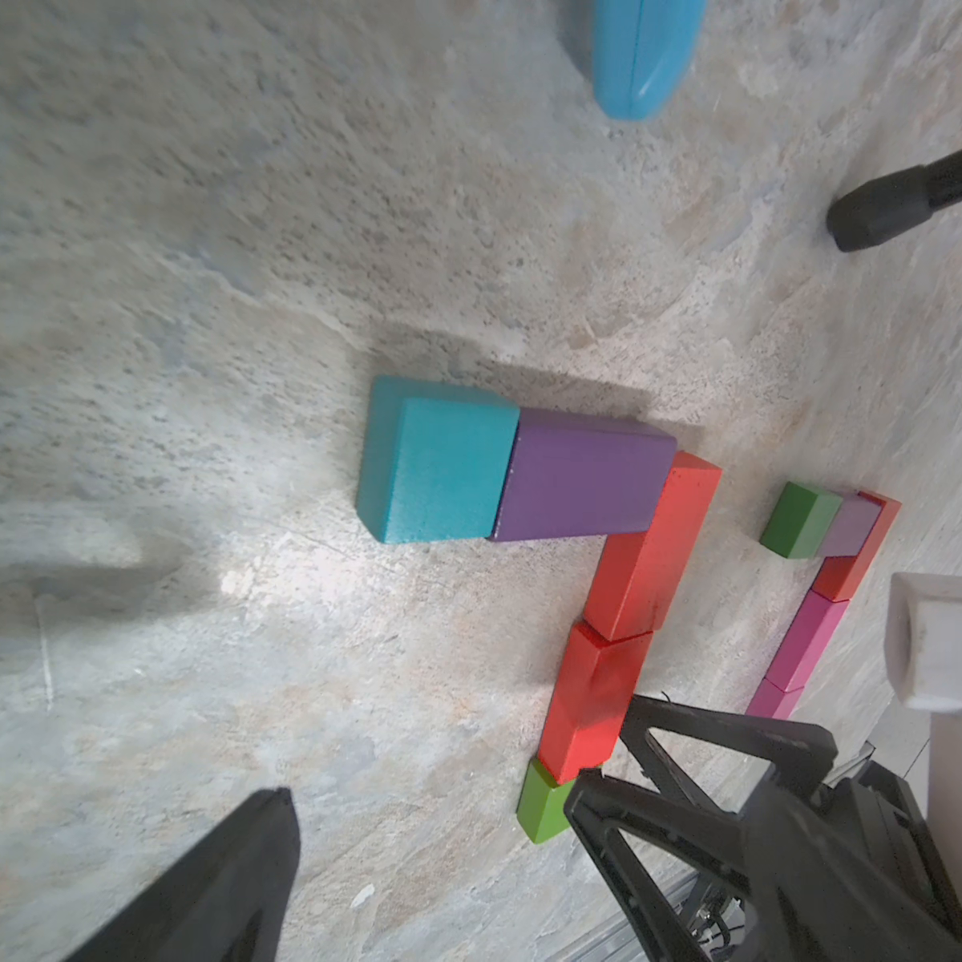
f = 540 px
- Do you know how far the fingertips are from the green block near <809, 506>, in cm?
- 19.0cm.
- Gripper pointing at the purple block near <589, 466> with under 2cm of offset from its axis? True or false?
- False.
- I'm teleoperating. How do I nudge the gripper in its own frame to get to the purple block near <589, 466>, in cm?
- 1.6cm to the right, 3.4cm up, 6.3cm forward.
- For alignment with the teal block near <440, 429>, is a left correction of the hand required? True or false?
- True.
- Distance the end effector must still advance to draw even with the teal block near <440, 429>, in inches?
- 1.5in.
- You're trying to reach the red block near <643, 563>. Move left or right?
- Right.
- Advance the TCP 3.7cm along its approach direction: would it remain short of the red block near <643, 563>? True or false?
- True.
